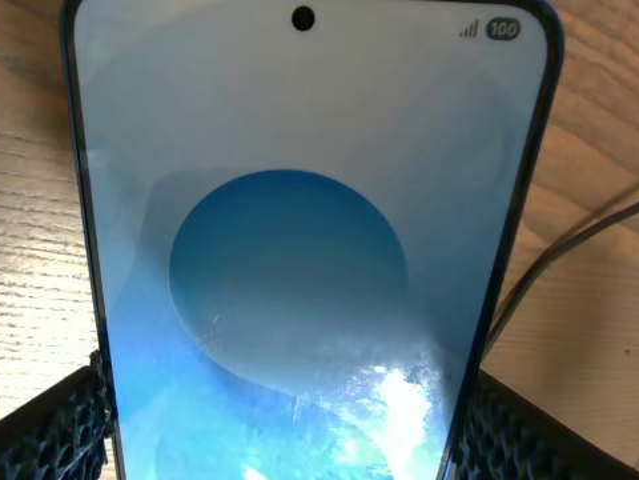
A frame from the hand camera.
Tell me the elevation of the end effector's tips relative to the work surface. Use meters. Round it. 0.07 m
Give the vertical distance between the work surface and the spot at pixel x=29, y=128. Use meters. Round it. 0.00 m
